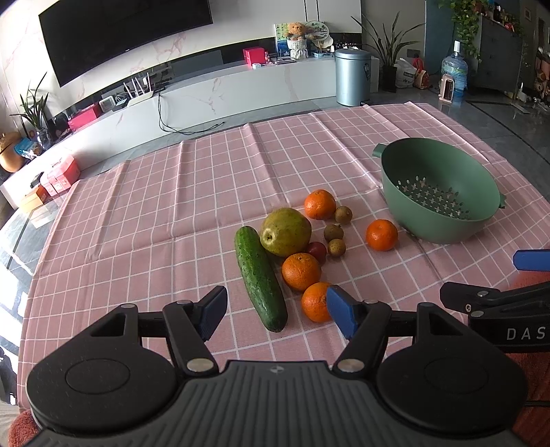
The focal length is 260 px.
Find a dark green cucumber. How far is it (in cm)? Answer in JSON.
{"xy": [266, 297], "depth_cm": 26.9}
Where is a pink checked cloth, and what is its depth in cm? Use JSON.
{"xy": [144, 233], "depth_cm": 39.8}
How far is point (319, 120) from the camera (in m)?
0.600
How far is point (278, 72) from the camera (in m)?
1.521
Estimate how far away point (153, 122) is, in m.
1.511
